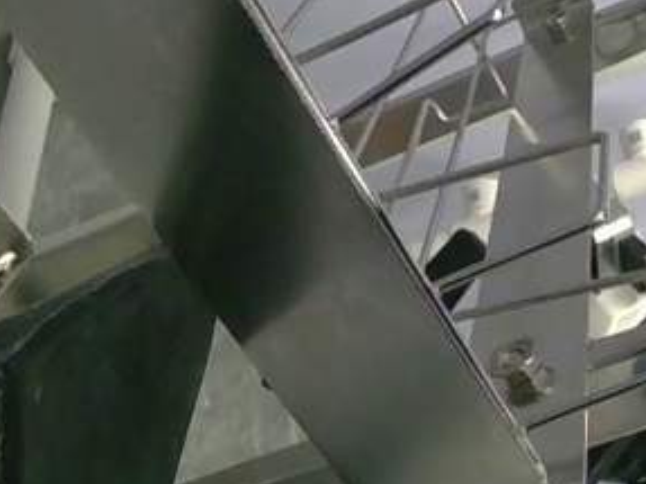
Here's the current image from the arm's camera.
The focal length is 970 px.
Input: Which sits further from the lens, the point at <88, 478> or the point at <559, 451>?
Output: point at <559, 451>
Input: Which sits further from the lens, the point at <66, 356> or the point at <106, 239>?
Output: point at <106, 239>
Input: Which sits further from the lens, the point at <212, 41> or the point at <237, 284>?
Output: point at <237, 284>
Input: The point at <124, 433> is how far from the camera? Answer in cm. Round it. Just the number.
Output: 13
Input: Calculate the distance from the point at <237, 284> to the point at <66, 356>. Answer in cm. Round it. Just the number.
Output: 4
Input: I need the actual distance from the point at <559, 451> to the point at <212, 41>, not the on-screen one. Answer in cm. Round it. Just the number.
Output: 10
